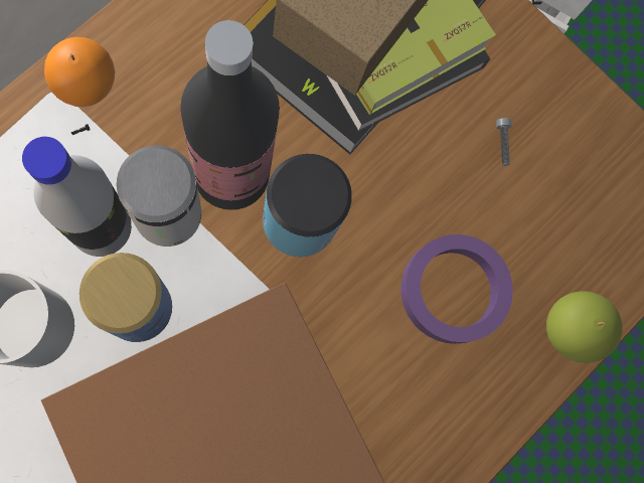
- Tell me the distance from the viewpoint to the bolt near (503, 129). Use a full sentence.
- From where the picture was taken, the bolt near (503, 129) is about 817 millimetres away.
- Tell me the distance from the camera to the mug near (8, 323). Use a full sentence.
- The range from the camera to the mug near (8, 323) is 732 millimetres.
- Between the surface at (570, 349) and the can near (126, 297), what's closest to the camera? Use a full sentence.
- Of the surface at (570, 349) and the can near (126, 297), the shallower in depth is the can near (126, 297).
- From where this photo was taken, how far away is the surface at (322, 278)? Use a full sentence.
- Looking through the camera, the surface at (322, 278) is about 778 millimetres away.
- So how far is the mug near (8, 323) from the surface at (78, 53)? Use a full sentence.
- The real-world distance between the mug near (8, 323) and the surface at (78, 53) is approximately 261 millimetres.
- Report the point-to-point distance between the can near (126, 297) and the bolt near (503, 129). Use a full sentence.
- The distance of the can near (126, 297) from the bolt near (503, 129) is about 421 millimetres.
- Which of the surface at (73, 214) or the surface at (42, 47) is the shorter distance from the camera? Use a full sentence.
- Out of the surface at (73, 214) and the surface at (42, 47), closest to the camera is the surface at (73, 214).
